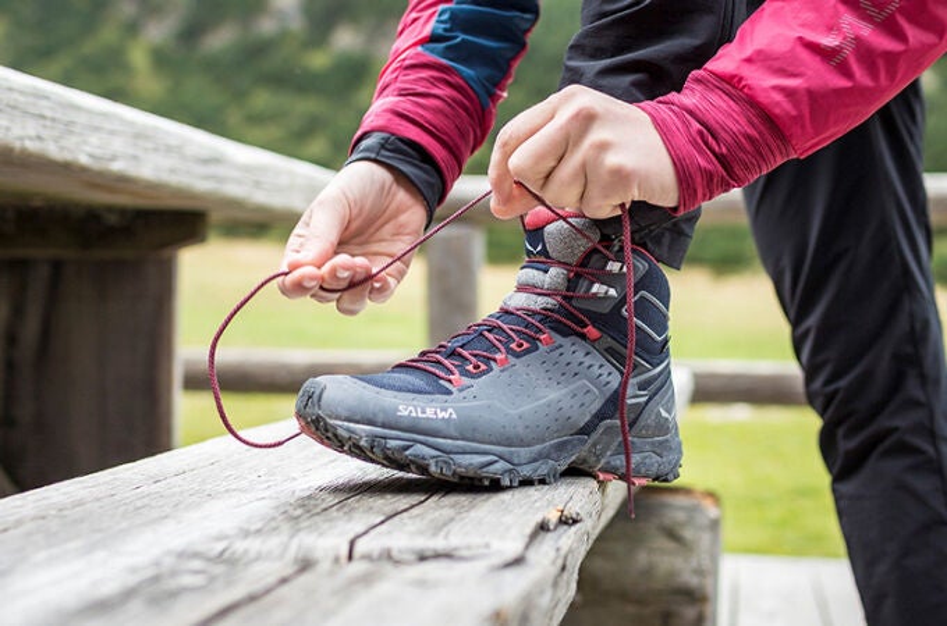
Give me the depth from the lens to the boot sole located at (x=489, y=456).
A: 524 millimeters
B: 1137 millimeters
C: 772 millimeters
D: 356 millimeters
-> B
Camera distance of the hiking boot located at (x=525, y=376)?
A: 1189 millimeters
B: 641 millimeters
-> A
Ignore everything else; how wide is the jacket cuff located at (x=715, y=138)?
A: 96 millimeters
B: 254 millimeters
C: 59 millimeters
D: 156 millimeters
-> A
